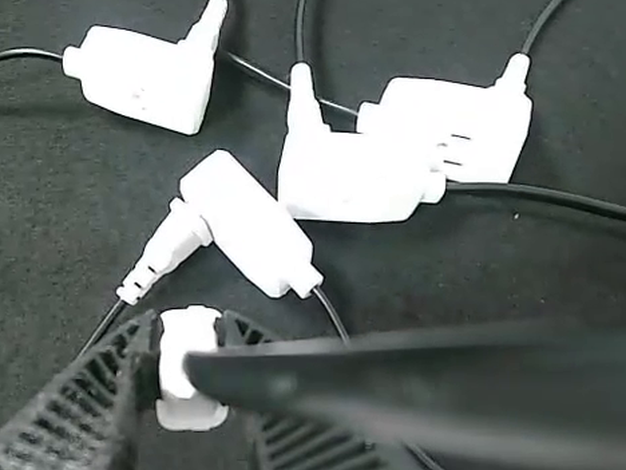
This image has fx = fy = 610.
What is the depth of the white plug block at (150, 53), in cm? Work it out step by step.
Real size ≈ 5.0 cm
Edges: (82, 40), (212, 66)
Size in pixels = √((212 - 82)² + (66 - 40)²) = 133 px
Depth = focal length · real size / size in pixels = 610 · 5.0 / 133 = 22.9 cm
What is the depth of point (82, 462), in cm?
8.8
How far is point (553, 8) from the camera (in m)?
0.25
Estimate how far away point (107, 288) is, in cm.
22.1
